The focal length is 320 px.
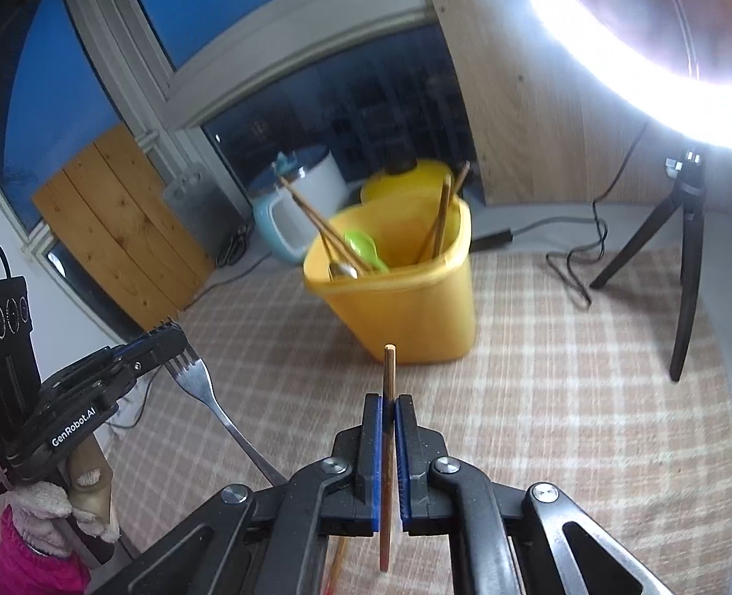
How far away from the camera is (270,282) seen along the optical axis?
1.847 ft

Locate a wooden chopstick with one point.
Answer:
(388, 415)

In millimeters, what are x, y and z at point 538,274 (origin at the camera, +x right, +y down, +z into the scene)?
(210, -30, 351)

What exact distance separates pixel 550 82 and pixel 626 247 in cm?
25.9

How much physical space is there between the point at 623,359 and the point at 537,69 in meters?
0.383

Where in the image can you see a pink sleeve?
[27, 570]

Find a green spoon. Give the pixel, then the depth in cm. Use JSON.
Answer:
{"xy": [364, 248], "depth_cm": 33.0}

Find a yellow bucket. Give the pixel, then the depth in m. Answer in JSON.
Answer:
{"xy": [411, 311], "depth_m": 0.258}

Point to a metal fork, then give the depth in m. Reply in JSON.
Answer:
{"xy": [209, 394], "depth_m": 0.195}

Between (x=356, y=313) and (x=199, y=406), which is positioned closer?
(x=356, y=313)

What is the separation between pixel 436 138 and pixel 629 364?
0.502m

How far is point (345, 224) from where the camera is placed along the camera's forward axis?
0.323 metres

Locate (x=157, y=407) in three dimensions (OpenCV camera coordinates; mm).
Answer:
(-377, 188, 458)

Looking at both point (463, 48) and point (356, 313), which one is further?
point (463, 48)

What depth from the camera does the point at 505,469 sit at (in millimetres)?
224

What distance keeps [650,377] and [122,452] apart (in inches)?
31.28

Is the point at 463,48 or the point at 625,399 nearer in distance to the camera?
the point at 625,399

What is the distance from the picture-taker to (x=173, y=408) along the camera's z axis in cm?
43.9

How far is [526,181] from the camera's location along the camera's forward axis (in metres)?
0.429

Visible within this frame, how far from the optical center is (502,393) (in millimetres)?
274

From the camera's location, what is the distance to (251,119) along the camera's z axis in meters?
0.612

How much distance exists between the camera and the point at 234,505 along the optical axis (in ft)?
0.199
